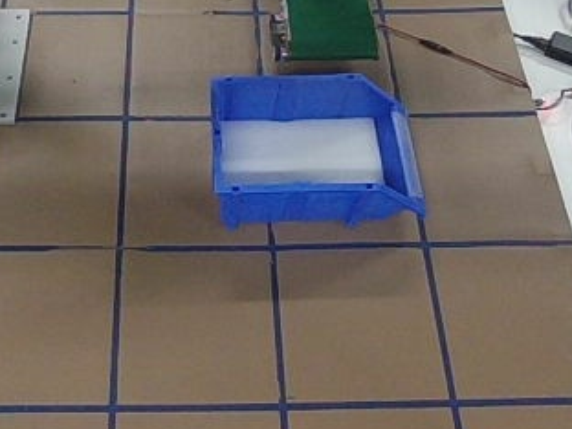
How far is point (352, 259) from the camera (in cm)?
105.1
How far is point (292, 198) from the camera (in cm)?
101.4
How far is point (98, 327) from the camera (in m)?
1.002
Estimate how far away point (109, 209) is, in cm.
109.3
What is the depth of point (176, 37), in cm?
126.6
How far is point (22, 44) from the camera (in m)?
1.253
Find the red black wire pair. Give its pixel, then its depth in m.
(439, 50), 1.244 m
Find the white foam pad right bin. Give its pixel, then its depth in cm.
(255, 151), 111.4 cm
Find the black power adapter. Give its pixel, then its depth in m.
(569, 46), 1.324 m
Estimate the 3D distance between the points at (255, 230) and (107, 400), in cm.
34.0
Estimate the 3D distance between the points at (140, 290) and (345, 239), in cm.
33.1
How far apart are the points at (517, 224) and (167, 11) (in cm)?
71.9
